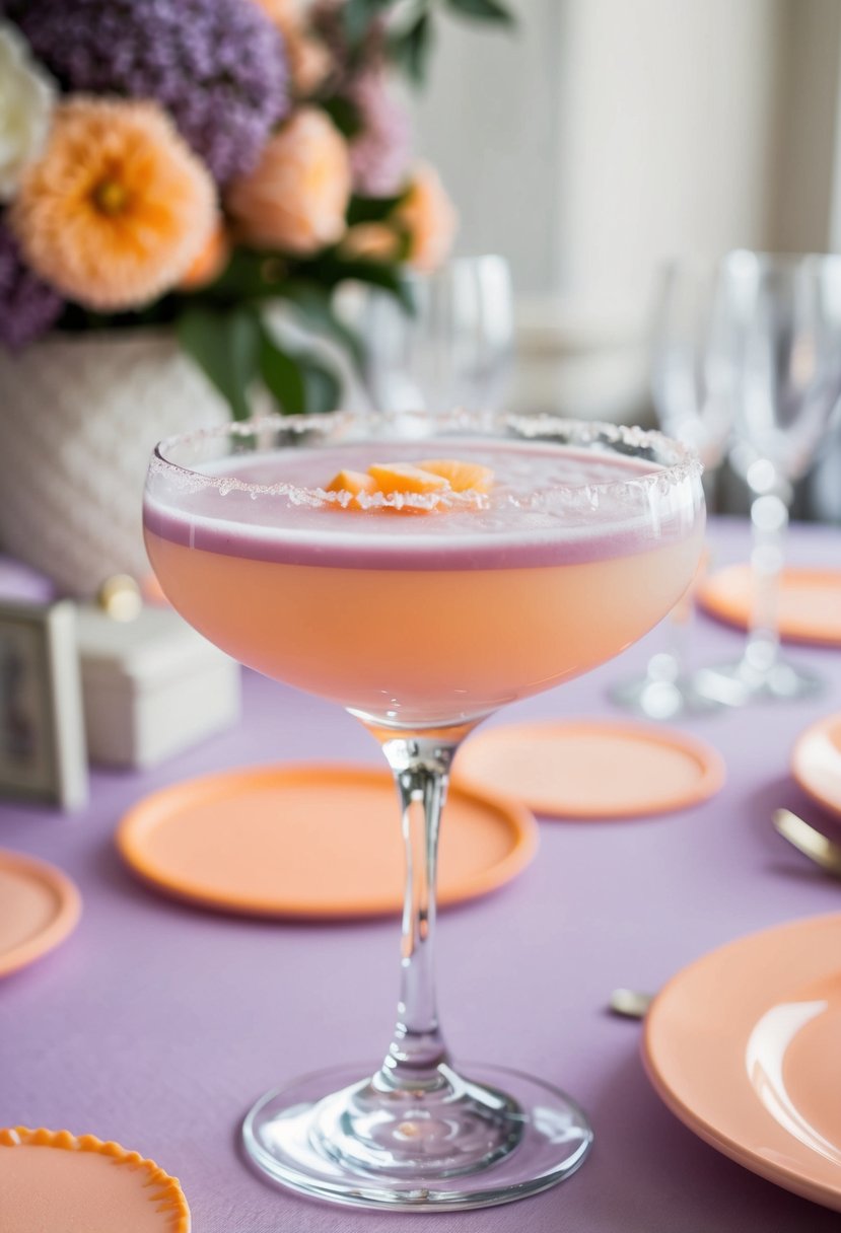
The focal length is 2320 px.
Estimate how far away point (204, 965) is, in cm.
54.1
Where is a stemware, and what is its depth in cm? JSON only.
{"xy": [422, 690], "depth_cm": 45.6}
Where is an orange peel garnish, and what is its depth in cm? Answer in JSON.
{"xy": [412, 481], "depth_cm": 45.7}
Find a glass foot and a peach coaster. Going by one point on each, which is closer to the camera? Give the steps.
Glass foot: at (418, 1140), depth ≈ 47.4 cm
Peach coaster: at (313, 843), depth ≈ 60.7 cm
Compare the depths: 47.4 < 60.7
Closer: glass foot
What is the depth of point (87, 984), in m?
0.53
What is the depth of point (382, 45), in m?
0.86
